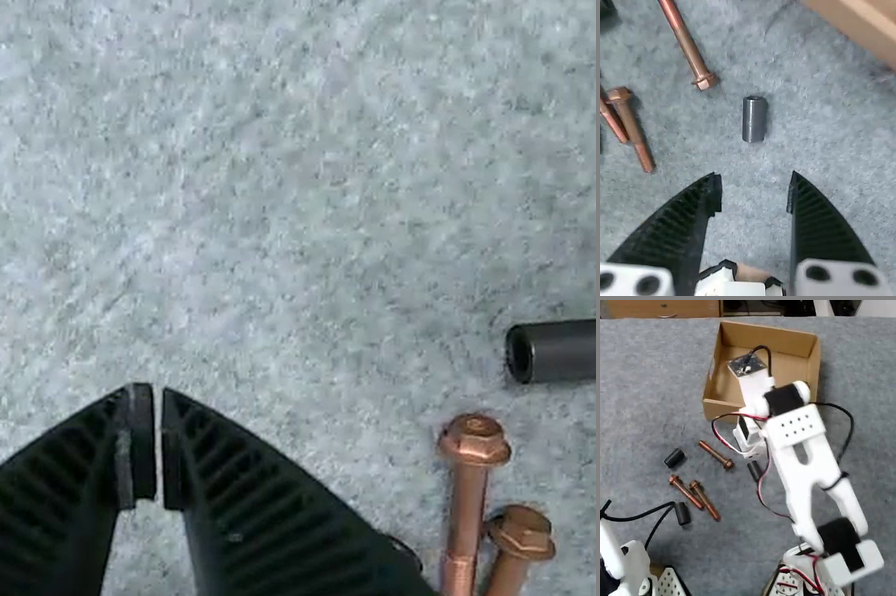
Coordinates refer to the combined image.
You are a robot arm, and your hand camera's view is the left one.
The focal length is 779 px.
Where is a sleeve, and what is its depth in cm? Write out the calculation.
Position in the image: (576, 349)
Opposite edges: (574, 319), (578, 381)
Span in pixels = √((578 − 574)² + (381 − 319)²) = 62 px
Physical span ≈ 1.7 cm
Depth = focal length × physical span ÷ span in pixels = 779 × 1.7 ÷ 62 = 21.4 cm
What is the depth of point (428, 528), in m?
0.247
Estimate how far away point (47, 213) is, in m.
0.207
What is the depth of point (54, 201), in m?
0.206
